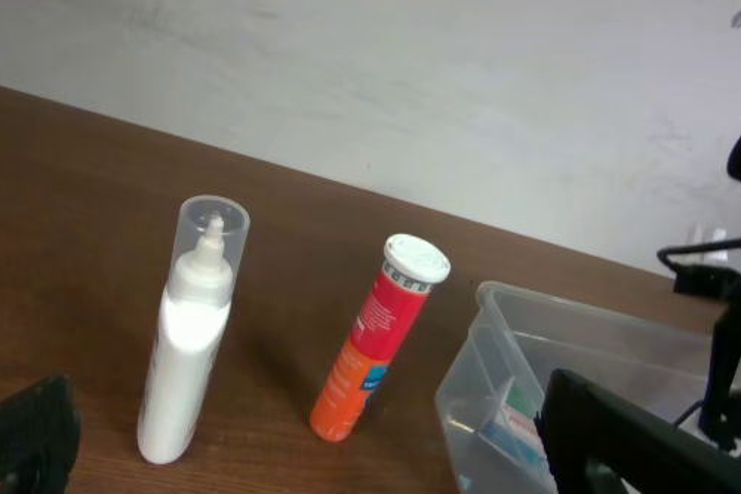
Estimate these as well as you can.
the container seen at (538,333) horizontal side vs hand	Right
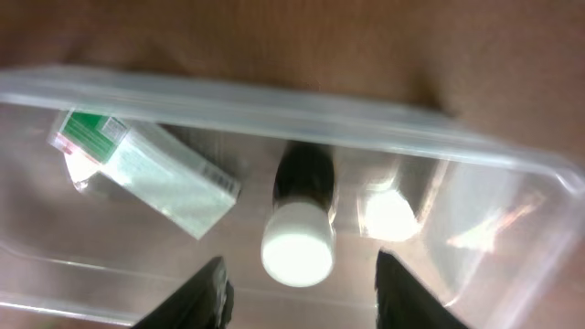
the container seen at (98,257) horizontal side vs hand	Left
